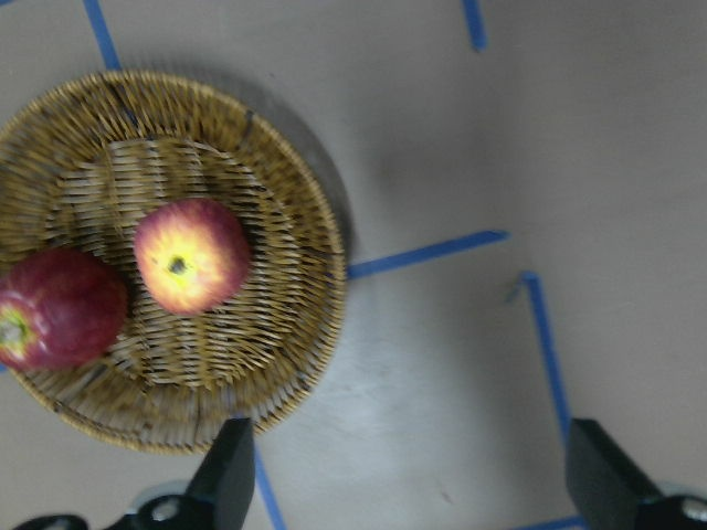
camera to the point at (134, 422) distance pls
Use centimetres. It's about 36 cm away.
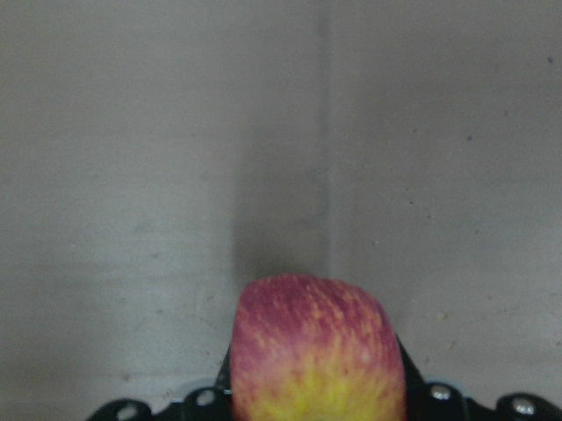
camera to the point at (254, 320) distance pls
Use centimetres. It's about 12 cm away.
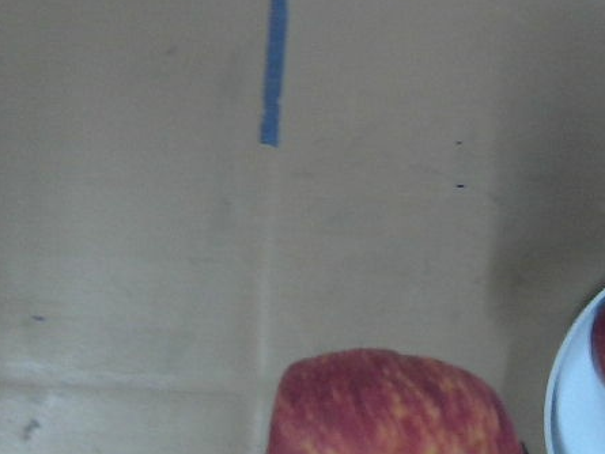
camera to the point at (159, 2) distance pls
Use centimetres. It's about 34 cm away.
